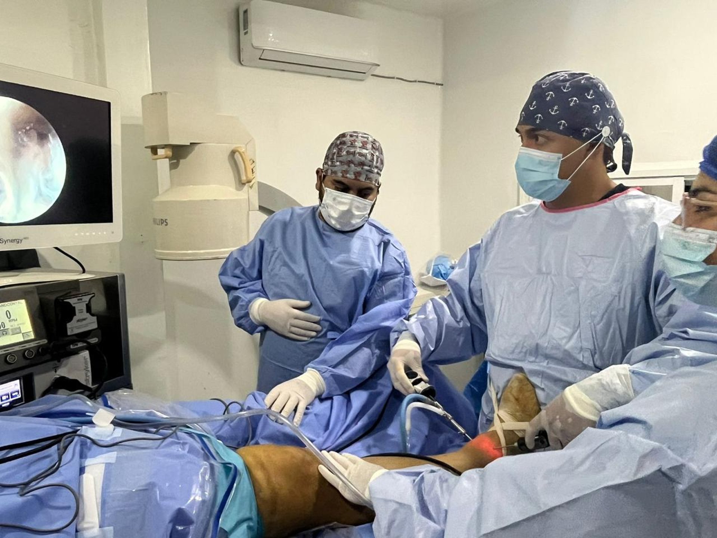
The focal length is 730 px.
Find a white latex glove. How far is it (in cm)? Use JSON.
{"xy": [582, 406], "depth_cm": 121.8}
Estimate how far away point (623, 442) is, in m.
0.989
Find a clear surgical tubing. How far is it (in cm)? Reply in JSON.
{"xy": [196, 420], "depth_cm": 130.4}
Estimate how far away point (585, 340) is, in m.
1.358
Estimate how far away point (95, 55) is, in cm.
191.2
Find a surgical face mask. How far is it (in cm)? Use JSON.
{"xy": [548, 170], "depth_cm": 142.6}
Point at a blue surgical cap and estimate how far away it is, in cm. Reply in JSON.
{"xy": [576, 111], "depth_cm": 141.5}
